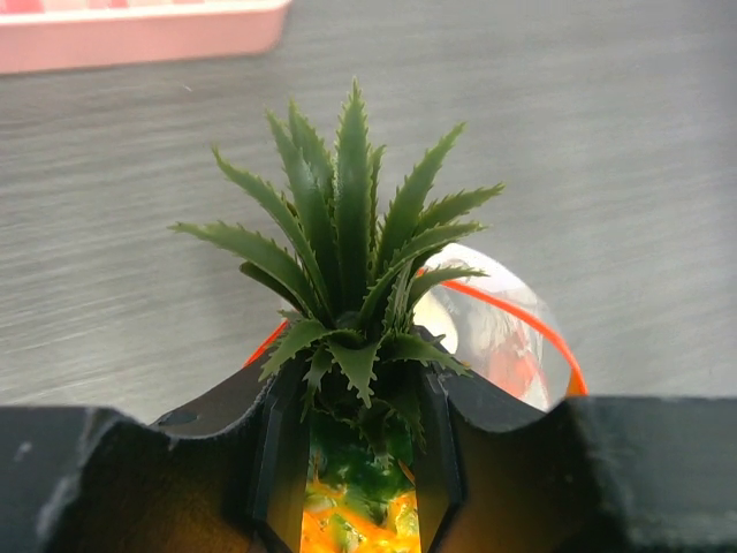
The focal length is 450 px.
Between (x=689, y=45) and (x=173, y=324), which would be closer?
(x=173, y=324)

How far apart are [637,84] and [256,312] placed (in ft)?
1.421

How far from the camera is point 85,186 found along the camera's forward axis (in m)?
0.343

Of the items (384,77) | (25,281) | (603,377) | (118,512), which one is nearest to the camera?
(118,512)

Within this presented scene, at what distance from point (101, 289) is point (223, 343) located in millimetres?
101

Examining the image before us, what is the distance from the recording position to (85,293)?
342 mm

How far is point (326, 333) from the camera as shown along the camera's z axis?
10.9cm

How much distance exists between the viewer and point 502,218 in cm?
41.8

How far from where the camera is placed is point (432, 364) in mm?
107

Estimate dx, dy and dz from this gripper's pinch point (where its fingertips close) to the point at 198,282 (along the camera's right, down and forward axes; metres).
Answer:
(-0.133, -0.015, 0.211)

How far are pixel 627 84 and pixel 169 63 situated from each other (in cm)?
42.7

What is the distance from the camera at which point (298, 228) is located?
11.2cm

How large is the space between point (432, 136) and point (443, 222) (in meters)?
0.314

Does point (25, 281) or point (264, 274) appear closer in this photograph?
point (264, 274)

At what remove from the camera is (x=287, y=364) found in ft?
0.349

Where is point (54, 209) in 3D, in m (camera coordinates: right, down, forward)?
(-0.238, -0.053, 0.338)

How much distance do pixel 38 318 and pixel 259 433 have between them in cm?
34.7

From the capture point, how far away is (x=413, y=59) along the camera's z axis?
40.0 cm

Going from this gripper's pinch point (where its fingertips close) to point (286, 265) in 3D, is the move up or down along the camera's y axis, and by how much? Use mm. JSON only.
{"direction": "up", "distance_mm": 22}

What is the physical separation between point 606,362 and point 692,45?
1.117 feet

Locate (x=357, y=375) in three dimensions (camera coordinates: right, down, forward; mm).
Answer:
(-3, 22, 103)

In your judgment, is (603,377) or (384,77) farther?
(603,377)

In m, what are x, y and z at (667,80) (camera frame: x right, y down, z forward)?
(0.305, -0.204, 0.458)

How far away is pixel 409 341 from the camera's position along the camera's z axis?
11.6 cm

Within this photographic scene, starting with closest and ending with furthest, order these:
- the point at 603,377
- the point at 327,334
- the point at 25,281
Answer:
the point at 327,334
the point at 25,281
the point at 603,377

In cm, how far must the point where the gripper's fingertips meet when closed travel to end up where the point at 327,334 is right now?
4.1

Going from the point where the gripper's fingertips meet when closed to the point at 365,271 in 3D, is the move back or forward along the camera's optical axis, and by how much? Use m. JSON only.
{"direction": "back", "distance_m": 0.036}
